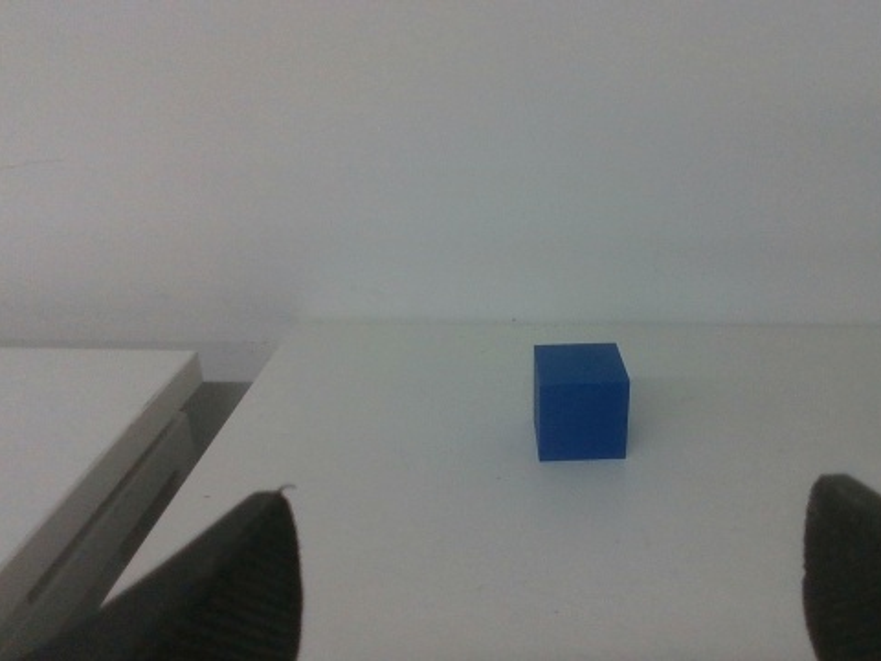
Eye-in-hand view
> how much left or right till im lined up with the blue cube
Around 2.7 cm to the right.
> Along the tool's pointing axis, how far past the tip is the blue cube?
Approximately 31.1 cm.
